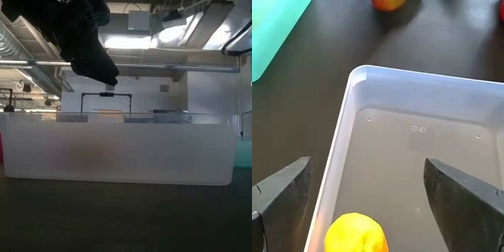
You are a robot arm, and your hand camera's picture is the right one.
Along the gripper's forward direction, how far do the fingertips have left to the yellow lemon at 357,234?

4.8 cm in the pointing direction.

